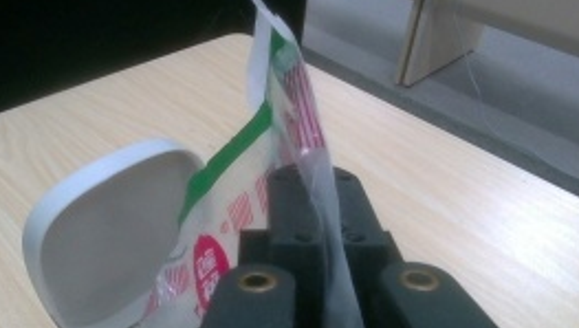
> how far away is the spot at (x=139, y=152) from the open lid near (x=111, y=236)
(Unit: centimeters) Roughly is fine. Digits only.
3
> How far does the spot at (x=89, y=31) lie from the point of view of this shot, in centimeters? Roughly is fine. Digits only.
91
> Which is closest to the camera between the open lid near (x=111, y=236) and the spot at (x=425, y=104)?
open lid near (x=111, y=236)
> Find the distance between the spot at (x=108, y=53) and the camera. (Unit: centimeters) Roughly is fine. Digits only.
96
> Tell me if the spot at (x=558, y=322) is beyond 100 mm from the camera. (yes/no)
Yes
